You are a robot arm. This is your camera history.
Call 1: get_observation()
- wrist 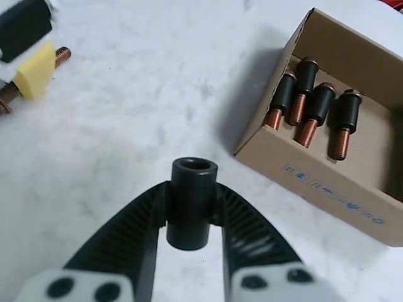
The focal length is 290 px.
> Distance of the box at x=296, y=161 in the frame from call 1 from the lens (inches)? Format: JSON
{"result_in": 7.5}
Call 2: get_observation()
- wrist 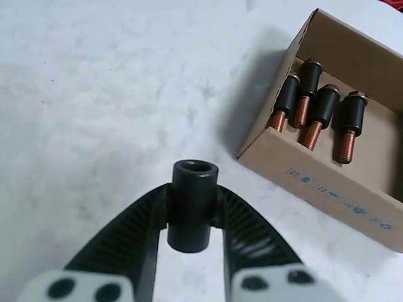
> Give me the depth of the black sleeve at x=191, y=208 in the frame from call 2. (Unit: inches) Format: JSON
{"result_in": 4.7}
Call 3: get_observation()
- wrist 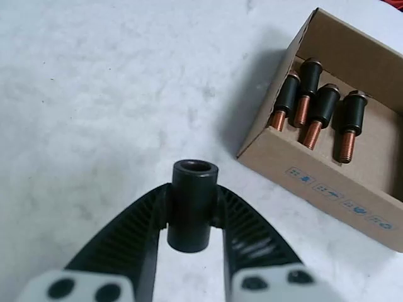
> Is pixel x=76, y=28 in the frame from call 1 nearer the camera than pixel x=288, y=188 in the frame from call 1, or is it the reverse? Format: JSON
{"result": "pixel x=288, y=188 in the frame from call 1"}
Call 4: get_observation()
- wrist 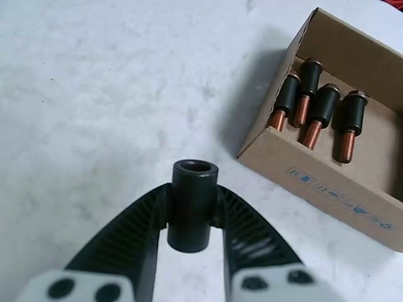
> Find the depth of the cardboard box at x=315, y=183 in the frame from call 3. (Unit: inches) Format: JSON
{"result_in": 7.7}
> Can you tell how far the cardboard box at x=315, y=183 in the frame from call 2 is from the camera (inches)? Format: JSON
{"result_in": 7.6}
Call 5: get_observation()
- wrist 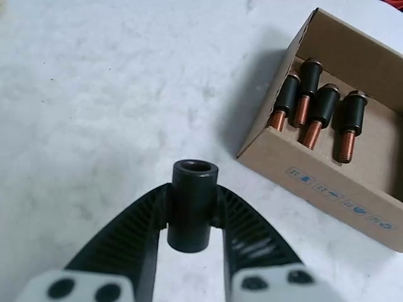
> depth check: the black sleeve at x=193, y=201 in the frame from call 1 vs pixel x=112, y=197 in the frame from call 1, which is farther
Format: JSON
{"result": "pixel x=112, y=197 in the frame from call 1"}
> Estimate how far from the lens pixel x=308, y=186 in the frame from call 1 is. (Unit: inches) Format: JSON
{"result_in": 8.0}
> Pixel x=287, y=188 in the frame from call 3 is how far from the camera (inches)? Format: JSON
{"result_in": 8.6}
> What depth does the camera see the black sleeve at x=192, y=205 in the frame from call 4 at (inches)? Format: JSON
{"result_in": 4.8}
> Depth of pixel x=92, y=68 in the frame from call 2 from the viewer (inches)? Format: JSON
{"result_in": 9.5}
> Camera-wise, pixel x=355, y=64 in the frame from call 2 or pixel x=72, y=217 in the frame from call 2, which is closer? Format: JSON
{"result": "pixel x=72, y=217 in the frame from call 2"}
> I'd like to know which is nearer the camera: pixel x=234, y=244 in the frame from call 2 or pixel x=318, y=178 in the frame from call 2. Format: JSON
{"result": "pixel x=234, y=244 in the frame from call 2"}
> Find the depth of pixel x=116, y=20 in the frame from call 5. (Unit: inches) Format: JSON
{"result_in": 10.5}
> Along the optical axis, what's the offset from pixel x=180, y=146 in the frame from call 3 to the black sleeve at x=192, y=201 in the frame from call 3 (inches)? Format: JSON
{"result_in": -4.1}
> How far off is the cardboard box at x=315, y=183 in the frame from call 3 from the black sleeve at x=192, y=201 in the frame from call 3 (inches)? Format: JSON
{"result_in": 4.4}
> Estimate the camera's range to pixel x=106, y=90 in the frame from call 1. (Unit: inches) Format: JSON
{"result_in": 9.4}
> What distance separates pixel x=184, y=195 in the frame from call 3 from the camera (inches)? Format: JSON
{"result_in": 4.8}
